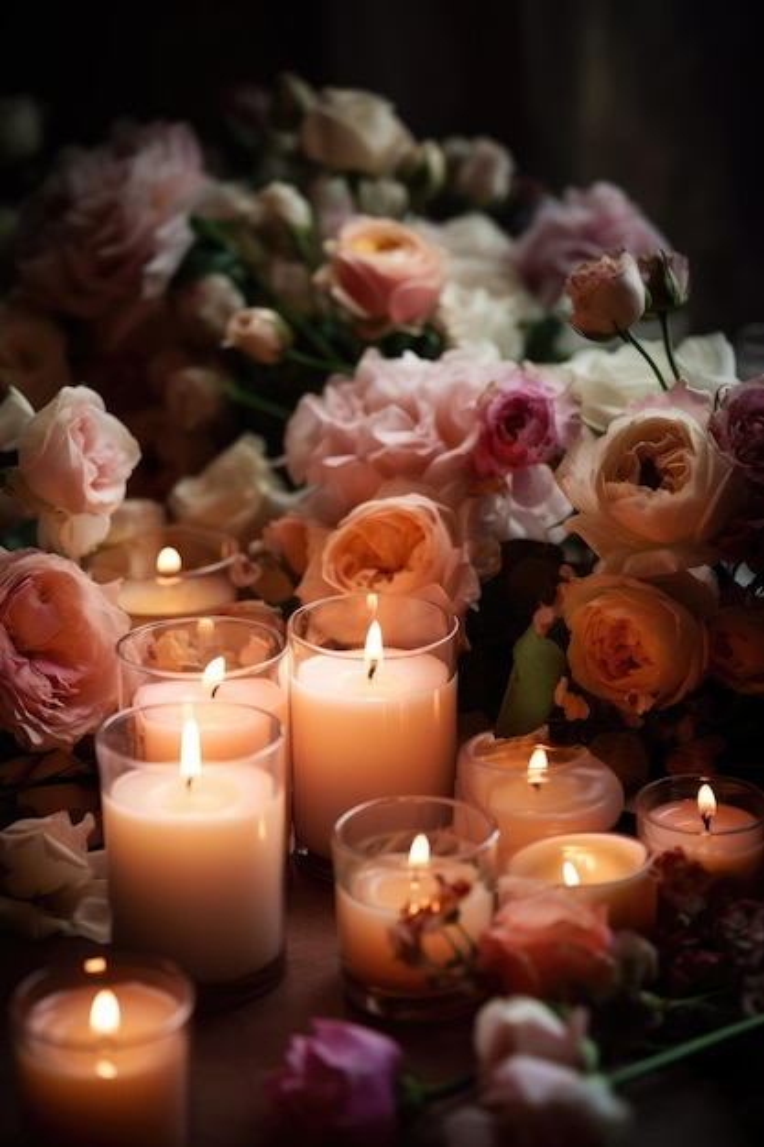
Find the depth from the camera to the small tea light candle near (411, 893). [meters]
0.879
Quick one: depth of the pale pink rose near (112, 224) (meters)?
1.293
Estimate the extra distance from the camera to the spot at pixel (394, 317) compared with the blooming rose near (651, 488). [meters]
0.222
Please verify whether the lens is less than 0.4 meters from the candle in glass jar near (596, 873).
nope
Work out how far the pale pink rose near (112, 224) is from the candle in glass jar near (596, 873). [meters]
0.520
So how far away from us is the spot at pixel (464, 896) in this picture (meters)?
0.861
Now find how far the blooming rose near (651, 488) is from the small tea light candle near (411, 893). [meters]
0.199
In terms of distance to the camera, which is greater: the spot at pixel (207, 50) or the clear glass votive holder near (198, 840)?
spot at pixel (207, 50)
